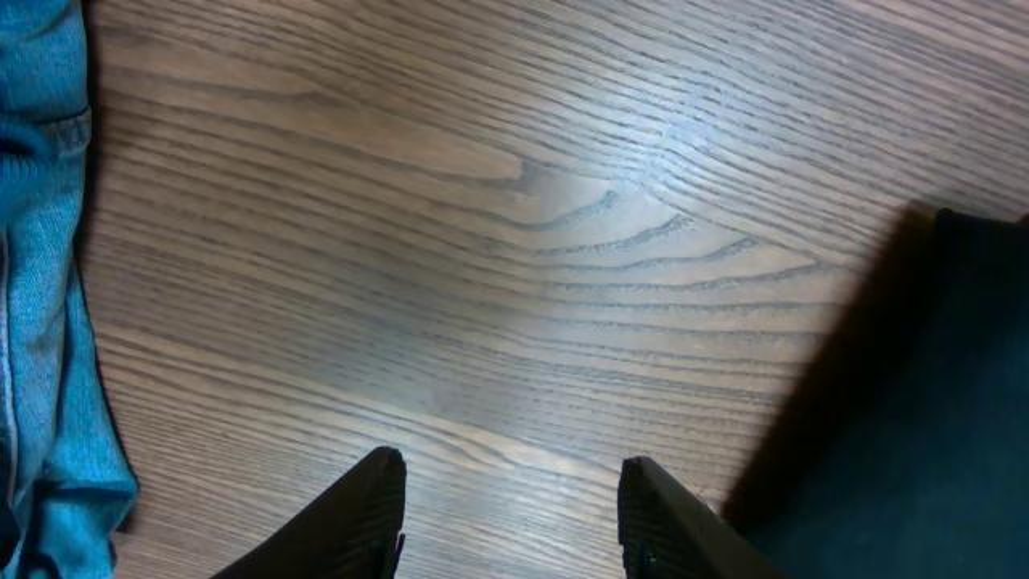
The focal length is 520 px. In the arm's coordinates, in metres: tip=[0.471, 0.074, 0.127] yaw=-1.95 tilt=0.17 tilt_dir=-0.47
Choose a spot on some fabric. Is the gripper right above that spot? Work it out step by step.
Fabric: pixel (66, 475)
Spot straight below the gripper: (509, 282)
Offset right in the image: about -0.203 m
Offset up in the image: about -0.091 m
Image right, in the arm's axes = (cos(yaw), sin(yaw)) = (cos(-1.95), sin(-1.95)) = (-0.370, -0.929)
Image up, in the arm's axes = (-sin(yaw), cos(yaw)) = (0.929, -0.370)
Move = offset right * image right + offset up * image up = -0.203 * (-0.370, -0.929) + (-0.091) * (0.929, -0.370) = (-0.009, 0.222) m
Goal = tip + move = (0.471, 0.074) + (-0.009, 0.222) = (0.462, 0.296) m
Length of the move = sqrt((-0.009)^2 + 0.222^2) = 0.222 m
Lined up (within 0.02 m)? 0.222 >= 0.02, so no
